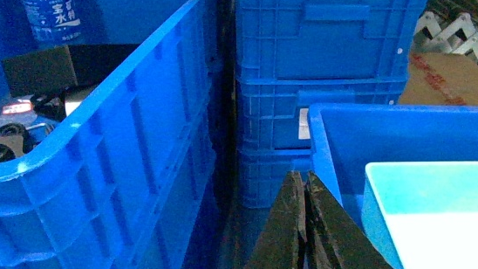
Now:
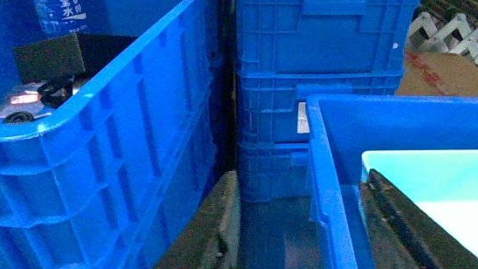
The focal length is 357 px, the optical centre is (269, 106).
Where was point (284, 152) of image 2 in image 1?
[285, 158]
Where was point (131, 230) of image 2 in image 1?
[125, 254]
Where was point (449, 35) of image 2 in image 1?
[453, 35]
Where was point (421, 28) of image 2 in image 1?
[425, 28]
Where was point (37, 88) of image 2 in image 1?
[30, 97]
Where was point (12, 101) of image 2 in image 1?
[5, 111]
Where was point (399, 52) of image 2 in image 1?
[403, 58]
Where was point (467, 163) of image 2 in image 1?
[473, 175]
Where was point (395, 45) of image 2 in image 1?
[400, 51]
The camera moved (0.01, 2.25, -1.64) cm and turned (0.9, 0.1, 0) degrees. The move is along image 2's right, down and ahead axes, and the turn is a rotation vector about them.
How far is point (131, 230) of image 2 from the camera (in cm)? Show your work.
Same point in image 1: (125, 254)
Lens distortion: small
With the camera's turn undone = (125, 254) rotated by (-0.9, -0.1, 0) degrees = (123, 261)
Parallax in y = 261 - 230 = 31 px
Pixels from centre = 261 - 106 = 155 px
Depth = (focal length * move down - pixels from centre * move ahead) / parallax = (357 * 2.25 - 155 * (-1.64)) / 31 = (803.25 - (-254.2)) / 31 = 1057.45 / 31 = 34.1 cm
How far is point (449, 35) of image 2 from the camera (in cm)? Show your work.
Same point in image 1: (453, 35)
Lens distortion: small
With the camera's turn undone = (453, 35) rotated by (-0.9, -0.1, 0) degrees = (452, 41)
Parallax in y = 41 - 35 = 6 px, too small to triangulate
Depth ≈ 117.4 cm
